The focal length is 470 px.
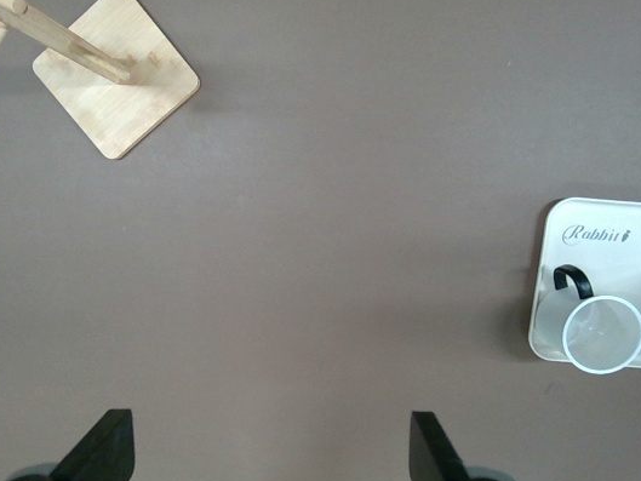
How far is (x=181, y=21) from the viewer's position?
0.601 metres

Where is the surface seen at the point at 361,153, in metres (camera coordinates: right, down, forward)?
(0.053, -0.113, 0.622)

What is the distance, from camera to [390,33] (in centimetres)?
60.7

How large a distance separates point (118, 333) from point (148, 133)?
279 mm

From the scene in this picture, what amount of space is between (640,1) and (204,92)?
55.5cm

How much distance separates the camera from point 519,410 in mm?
659

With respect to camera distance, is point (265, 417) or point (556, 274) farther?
point (265, 417)

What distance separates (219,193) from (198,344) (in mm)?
213

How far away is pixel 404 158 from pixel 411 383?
309 millimetres

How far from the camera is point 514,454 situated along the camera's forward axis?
66.6 cm

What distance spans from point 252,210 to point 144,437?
367 millimetres

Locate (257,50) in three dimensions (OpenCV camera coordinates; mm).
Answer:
(-81, -243, 606)

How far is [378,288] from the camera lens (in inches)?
25.18

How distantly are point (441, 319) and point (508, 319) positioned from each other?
3.57 inches

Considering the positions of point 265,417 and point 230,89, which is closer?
point 230,89

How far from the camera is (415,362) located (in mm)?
651

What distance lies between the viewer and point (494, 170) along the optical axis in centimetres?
62.6

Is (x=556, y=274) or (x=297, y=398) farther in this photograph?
(x=297, y=398)

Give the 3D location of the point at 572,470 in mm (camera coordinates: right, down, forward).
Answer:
(361, 330, 670)

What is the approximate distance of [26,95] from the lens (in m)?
0.608

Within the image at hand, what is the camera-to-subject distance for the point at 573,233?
632mm
